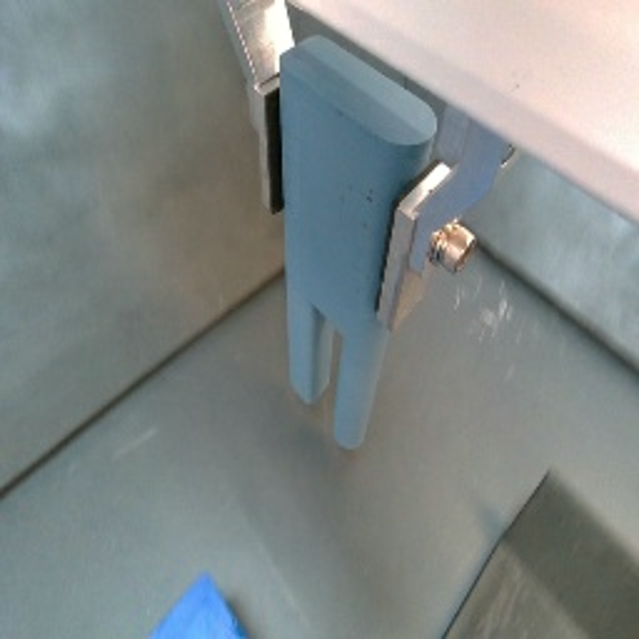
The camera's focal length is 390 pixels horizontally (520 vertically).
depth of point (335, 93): 12.5 centimetres
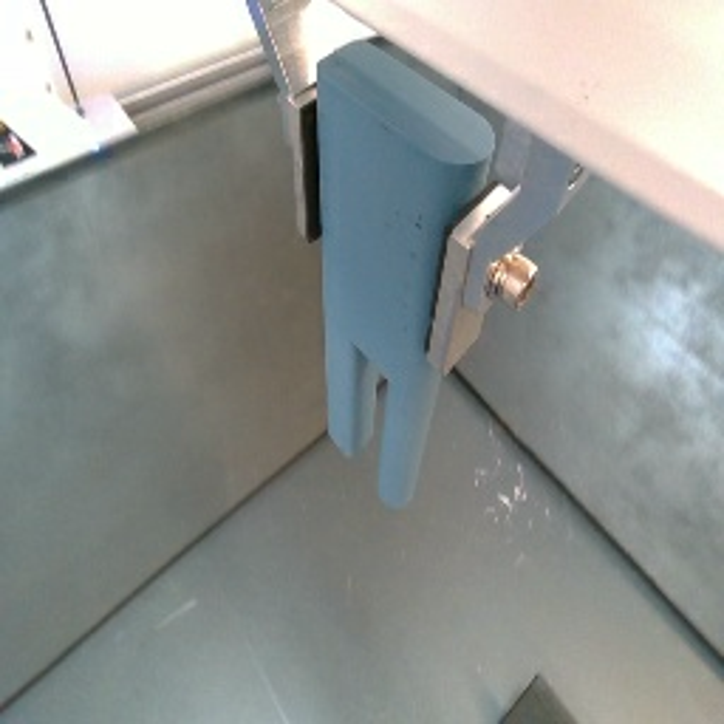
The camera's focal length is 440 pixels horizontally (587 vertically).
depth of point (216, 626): 31.2 centimetres
